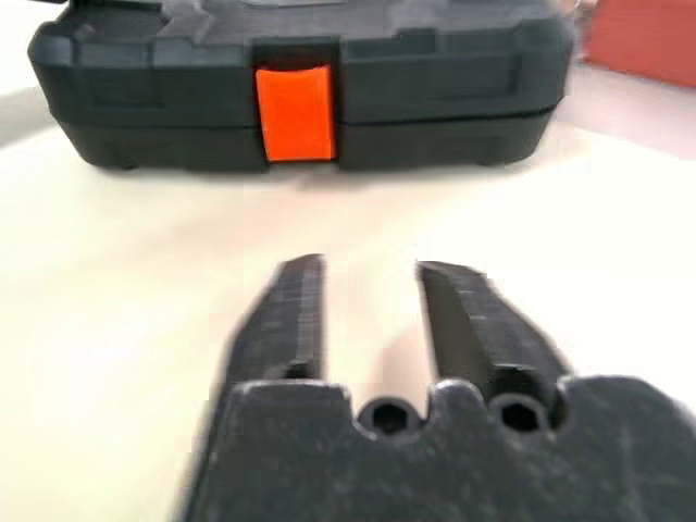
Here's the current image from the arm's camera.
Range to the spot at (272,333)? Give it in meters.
roughly 0.071 meters
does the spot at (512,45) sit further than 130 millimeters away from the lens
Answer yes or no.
yes
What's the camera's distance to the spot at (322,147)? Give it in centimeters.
roughly 18.3 centimeters
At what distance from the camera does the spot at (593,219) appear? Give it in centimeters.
roughly 18.3 centimeters
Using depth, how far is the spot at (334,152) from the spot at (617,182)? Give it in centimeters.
roughly 13.3 centimeters
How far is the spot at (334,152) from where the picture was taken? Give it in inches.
roughly 7.5 inches
